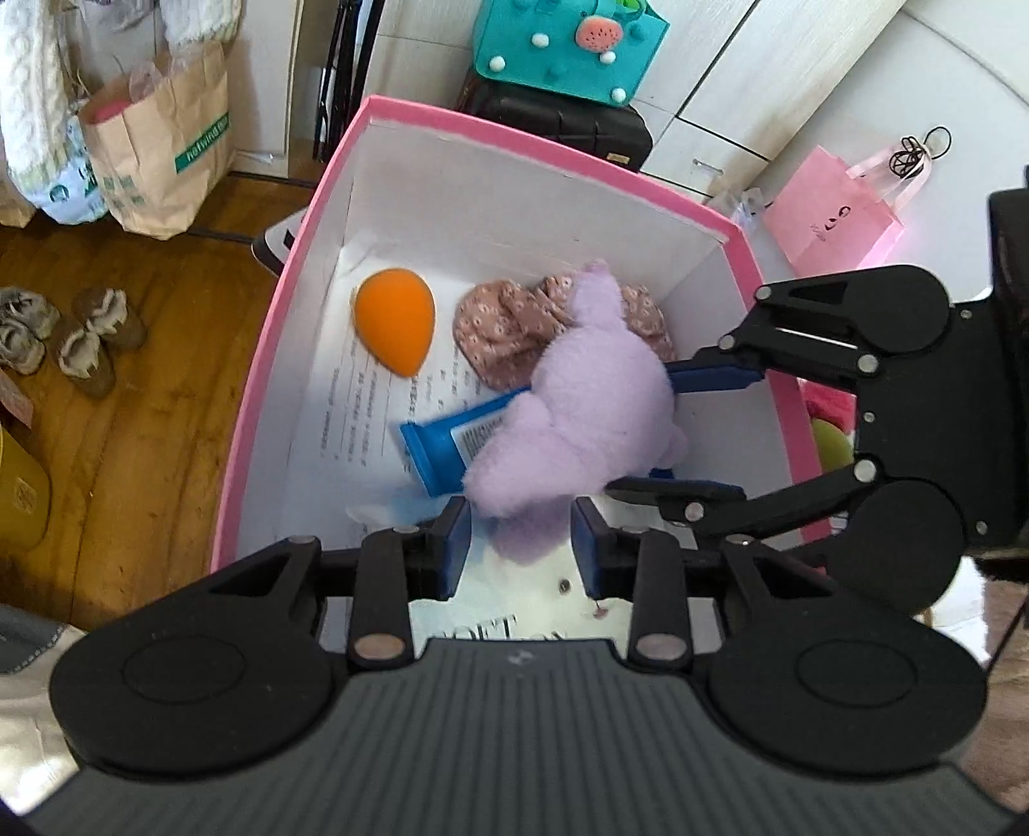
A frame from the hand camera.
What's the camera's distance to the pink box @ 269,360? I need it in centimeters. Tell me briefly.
The pink box @ 269,360 is at a depth of 11.3 centimeters.
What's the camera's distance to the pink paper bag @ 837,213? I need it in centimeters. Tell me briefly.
The pink paper bag @ 837,213 is at a depth of 80.1 centimeters.
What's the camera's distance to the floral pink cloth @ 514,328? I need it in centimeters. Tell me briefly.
The floral pink cloth @ 514,328 is at a depth of 25.3 centimeters.
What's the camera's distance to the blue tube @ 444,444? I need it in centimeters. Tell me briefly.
The blue tube @ 444,444 is at a depth of 20.4 centimeters.
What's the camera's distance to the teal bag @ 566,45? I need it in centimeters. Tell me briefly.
The teal bag @ 566,45 is at a depth of 61.8 centimeters.
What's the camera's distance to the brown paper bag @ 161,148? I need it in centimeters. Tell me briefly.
The brown paper bag @ 161,148 is at a depth of 57.9 centimeters.
